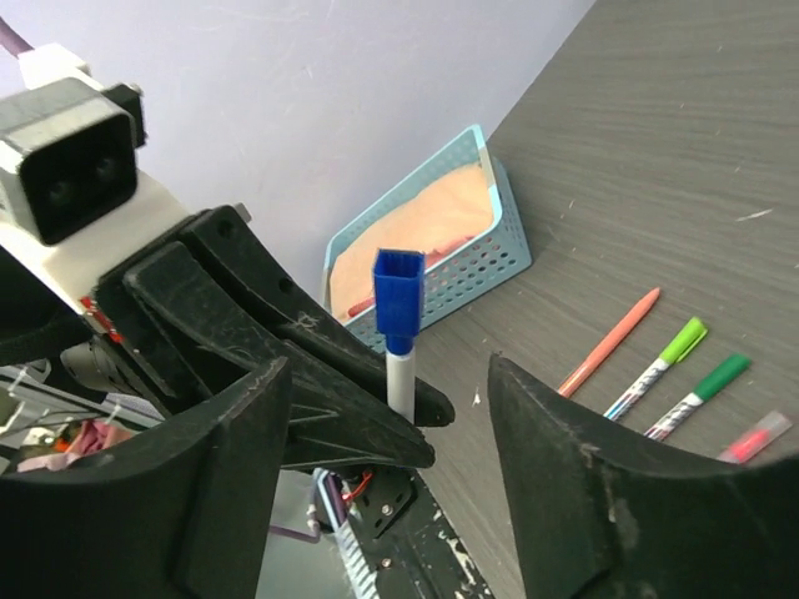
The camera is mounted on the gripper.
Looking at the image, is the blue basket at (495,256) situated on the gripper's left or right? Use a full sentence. Aligning the TCP with the blue basket at (495,256) requires a shift to the right.
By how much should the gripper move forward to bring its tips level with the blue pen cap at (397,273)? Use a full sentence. Counting only the direction the gripper points, the blue pen cap at (397,273) is ahead of the jaw tips by 1.3 cm.
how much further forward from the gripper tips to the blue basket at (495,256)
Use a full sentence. The blue basket at (495,256) lies ahead of the gripper tips, along the gripper axis, by 29.9 cm.
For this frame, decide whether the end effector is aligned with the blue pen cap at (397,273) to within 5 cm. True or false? True.
